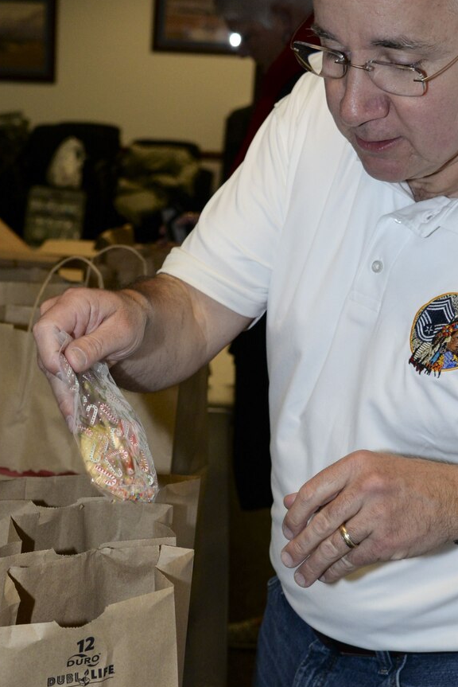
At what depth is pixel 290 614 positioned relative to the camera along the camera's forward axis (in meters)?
1.35

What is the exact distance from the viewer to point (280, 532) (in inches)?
54.2

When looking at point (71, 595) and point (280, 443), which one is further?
point (280, 443)

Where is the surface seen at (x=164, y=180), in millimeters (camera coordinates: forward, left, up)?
(8698, 439, 1092)

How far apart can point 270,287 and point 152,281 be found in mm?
129

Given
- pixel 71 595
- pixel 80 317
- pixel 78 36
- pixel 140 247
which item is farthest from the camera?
pixel 78 36

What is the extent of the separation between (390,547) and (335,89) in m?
0.40

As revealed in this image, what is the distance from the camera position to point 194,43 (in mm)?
9477

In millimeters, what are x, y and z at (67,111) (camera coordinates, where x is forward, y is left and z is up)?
(9548, 1201, 1711)

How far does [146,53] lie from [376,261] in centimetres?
858

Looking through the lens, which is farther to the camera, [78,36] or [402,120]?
[78,36]

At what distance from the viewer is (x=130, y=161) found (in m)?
8.88

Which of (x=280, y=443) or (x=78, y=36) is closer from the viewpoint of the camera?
(x=280, y=443)

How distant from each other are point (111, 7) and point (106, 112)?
73 centimetres

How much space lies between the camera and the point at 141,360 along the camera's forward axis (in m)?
1.32

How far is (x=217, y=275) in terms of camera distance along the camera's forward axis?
4.49 ft

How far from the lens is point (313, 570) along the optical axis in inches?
39.6

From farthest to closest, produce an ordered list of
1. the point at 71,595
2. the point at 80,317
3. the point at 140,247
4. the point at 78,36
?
the point at 78,36 > the point at 140,247 > the point at 80,317 > the point at 71,595

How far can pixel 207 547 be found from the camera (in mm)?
2055

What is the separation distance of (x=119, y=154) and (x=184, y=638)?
26.3 ft

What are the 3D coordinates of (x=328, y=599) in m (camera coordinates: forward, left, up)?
(1.23, -0.10, -0.25)

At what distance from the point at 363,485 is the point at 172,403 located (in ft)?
2.57

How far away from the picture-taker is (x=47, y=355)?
3.87 feet
